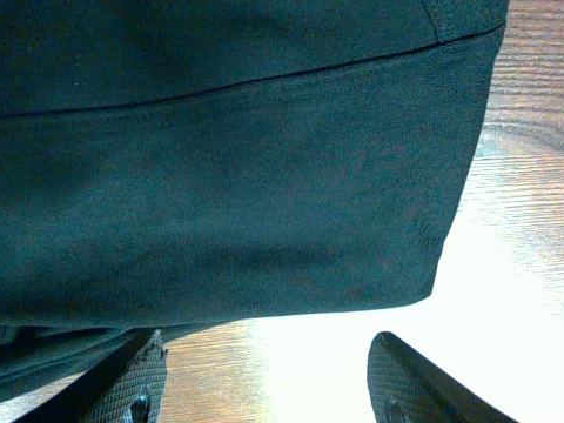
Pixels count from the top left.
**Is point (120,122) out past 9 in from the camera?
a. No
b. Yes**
a

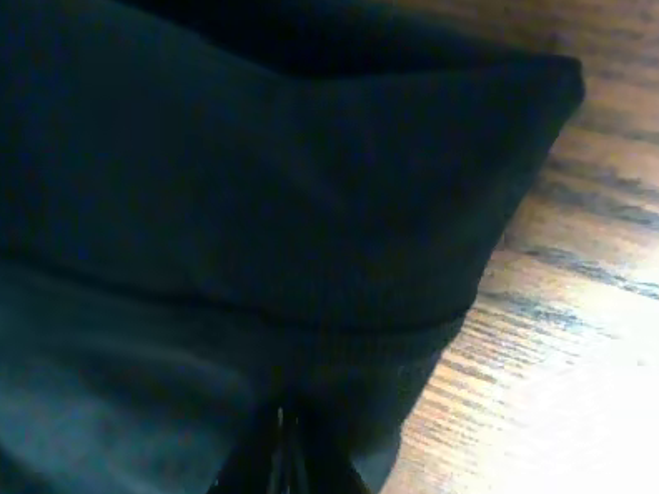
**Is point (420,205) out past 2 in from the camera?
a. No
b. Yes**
b

